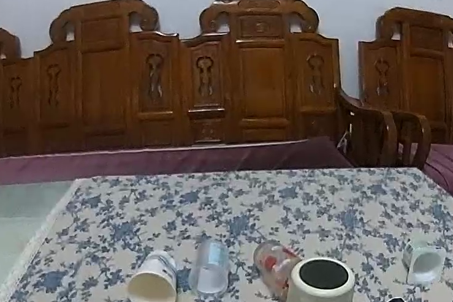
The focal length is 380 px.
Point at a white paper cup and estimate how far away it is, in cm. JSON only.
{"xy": [153, 283], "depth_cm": 51.2}
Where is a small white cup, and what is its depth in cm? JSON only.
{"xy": [422, 259], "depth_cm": 55.6}
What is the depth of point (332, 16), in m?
1.53
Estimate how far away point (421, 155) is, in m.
1.11
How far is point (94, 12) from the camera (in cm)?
146.2
